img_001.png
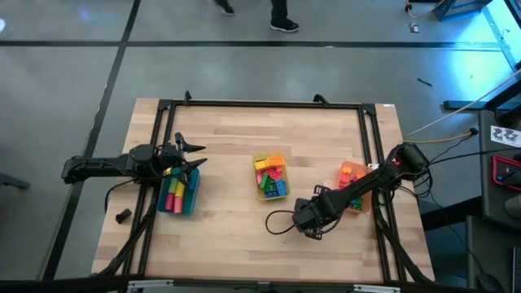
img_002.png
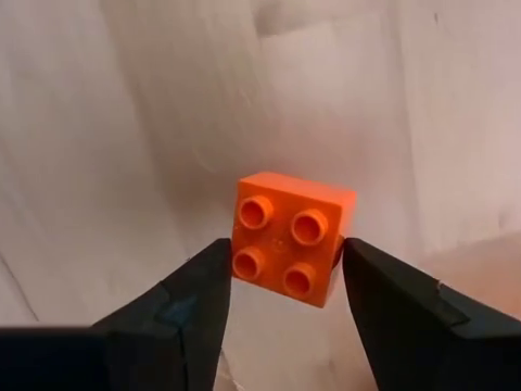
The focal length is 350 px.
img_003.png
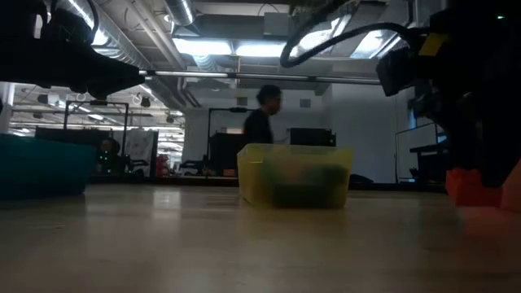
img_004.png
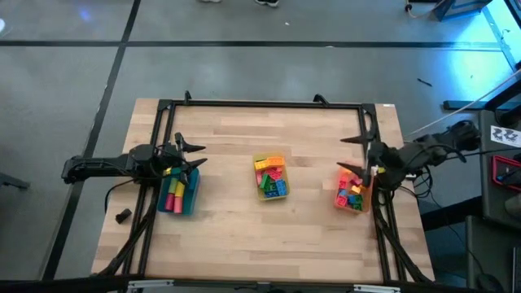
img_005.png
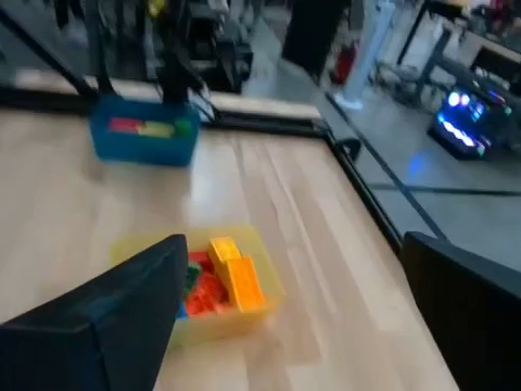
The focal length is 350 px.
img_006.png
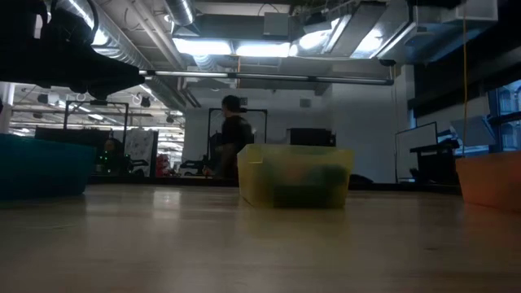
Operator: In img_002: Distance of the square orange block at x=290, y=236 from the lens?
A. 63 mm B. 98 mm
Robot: B
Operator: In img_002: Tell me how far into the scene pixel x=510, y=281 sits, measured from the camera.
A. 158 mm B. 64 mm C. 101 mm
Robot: A
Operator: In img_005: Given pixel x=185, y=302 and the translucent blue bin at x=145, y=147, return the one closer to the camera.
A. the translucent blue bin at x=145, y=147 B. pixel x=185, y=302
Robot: B
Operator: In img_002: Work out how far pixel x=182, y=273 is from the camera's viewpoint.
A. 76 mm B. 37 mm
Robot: A
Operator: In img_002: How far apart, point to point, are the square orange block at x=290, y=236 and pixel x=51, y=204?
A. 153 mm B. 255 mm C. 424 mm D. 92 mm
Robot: D
